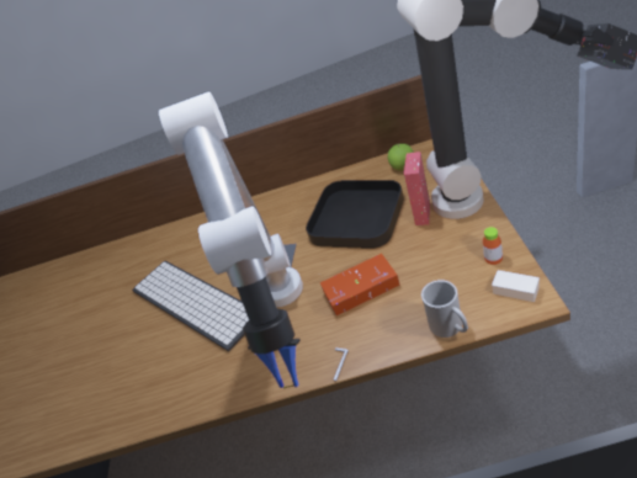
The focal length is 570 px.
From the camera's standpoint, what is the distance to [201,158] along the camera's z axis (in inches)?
38.26

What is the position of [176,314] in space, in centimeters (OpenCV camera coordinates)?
(-37.7, 20.1, 152.2)

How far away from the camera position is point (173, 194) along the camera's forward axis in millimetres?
1800

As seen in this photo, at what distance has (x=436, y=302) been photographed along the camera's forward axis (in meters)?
1.282

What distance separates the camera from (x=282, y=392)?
1268mm

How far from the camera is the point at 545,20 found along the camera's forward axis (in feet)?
4.175

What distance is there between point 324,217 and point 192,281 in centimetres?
41.8

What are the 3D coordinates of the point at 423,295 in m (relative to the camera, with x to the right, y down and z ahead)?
(0.226, 0.121, 1.225)

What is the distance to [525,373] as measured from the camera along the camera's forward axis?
2048mm

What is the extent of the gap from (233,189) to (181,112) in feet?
0.557

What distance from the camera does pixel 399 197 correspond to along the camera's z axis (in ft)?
5.217

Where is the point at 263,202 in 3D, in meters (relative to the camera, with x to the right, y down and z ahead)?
(-0.177, -0.116, 1.810)

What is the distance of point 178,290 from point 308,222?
410 millimetres

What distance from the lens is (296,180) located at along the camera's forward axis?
6.021ft

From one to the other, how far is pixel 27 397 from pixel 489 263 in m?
1.213

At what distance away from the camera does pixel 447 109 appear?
4.328 ft

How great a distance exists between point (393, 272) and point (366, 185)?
39.6 cm
